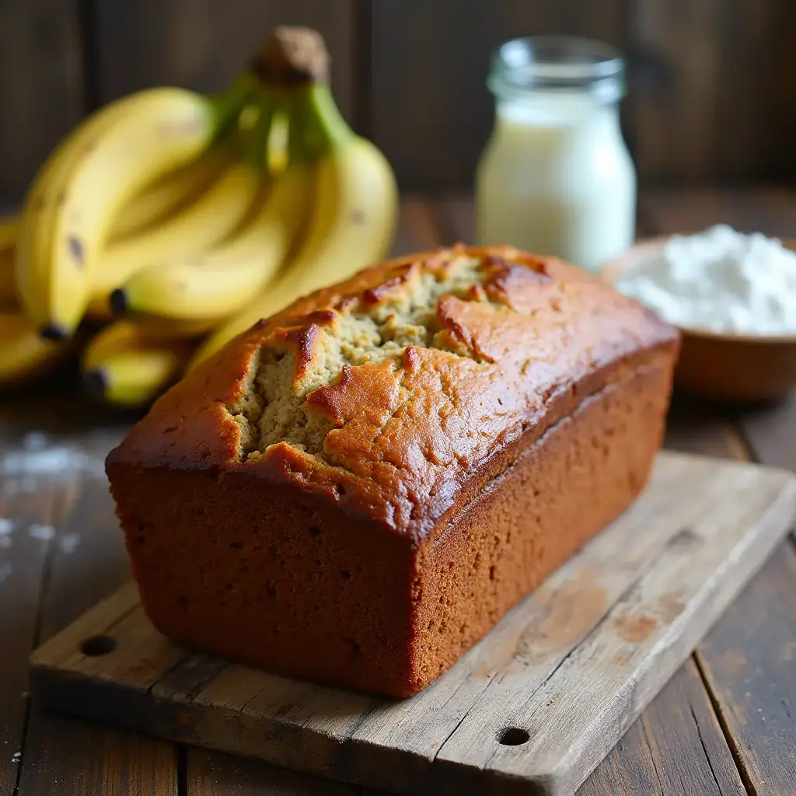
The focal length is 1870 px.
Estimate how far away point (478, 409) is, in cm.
65.9
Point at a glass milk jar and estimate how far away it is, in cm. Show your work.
Location: (556, 153)
Edge pixels: (552, 36), (563, 258)
Size in pixels = sqrt((563 - 552)**2 + (258 - 36)**2) = 222 px
Actual size ~ 10.8 cm
Distance from the camera = focal length * actual size / size in pixels = 1870 * 10.8 / 222 = 91.0 cm
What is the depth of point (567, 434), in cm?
70.2
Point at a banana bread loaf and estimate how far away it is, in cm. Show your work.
Location: (393, 466)
Edge pixels: (142, 589), (668, 326)
Size in pixels = sqrt((668 - 142)**2 + (589 - 326)**2) = 588 px
Actual size ~ 20.8 cm
Distance from the camera = focal length * actual size / size in pixels = 1870 * 20.8 / 588 = 66.1 cm
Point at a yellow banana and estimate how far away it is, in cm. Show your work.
Location: (333, 218)
Edge pixels: (193, 366), (367, 141)
Size in pixels = sqrt((367 - 193)**2 + (366 - 141)**2) = 284 px
Actual size ~ 13.6 cm
Distance from the camera = focal length * actual size / size in pixels = 1870 * 13.6 / 284 = 89.5 cm
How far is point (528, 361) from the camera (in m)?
0.681
